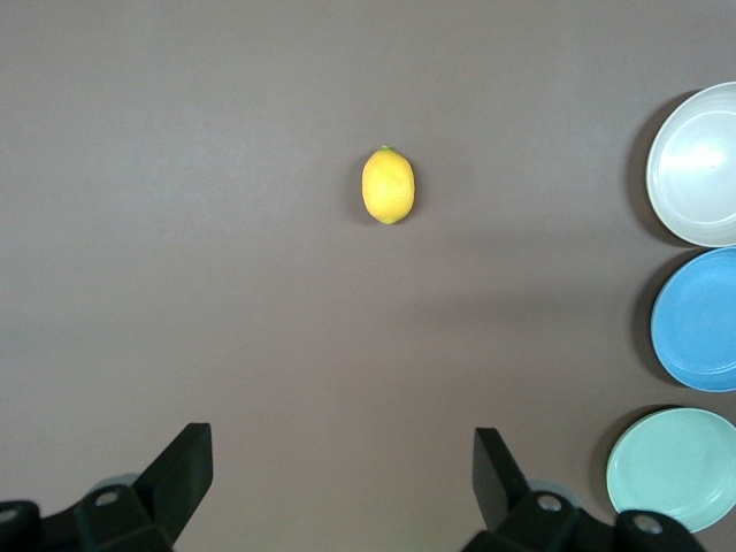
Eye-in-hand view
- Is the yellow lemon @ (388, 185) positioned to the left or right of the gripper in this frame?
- To bring the tool in line with the yellow lemon @ (388, 185), nudge it right.
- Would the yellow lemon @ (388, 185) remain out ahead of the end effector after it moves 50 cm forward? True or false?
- False
